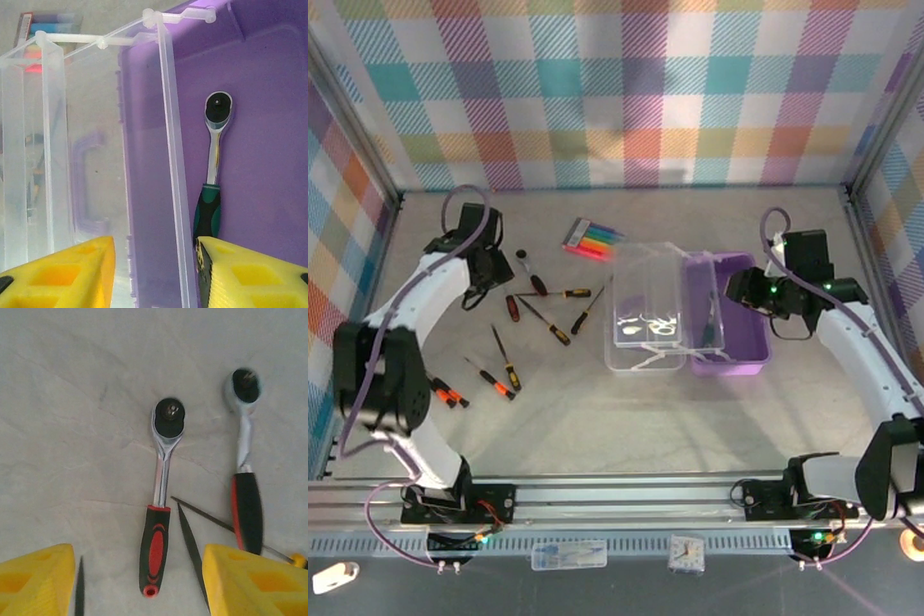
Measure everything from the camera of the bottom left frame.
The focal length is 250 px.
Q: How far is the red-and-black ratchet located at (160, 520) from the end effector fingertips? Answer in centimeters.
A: 9.0 cm
